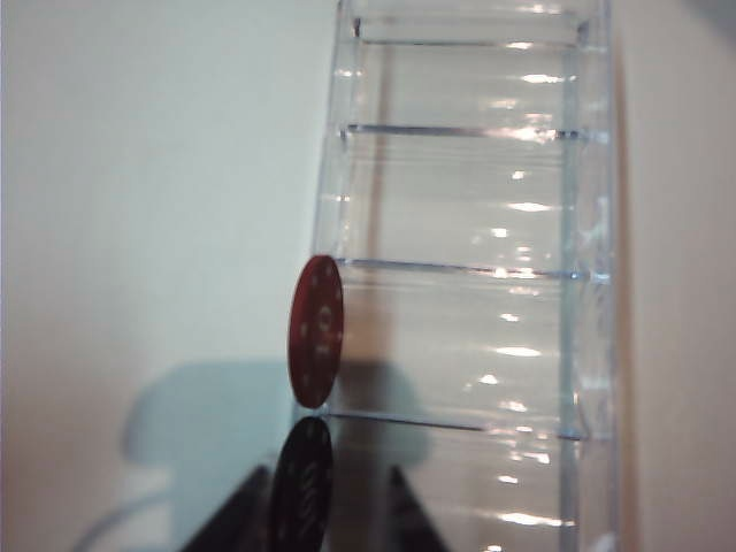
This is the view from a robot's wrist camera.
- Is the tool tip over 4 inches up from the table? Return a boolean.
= False
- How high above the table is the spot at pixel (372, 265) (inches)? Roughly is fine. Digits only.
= 0
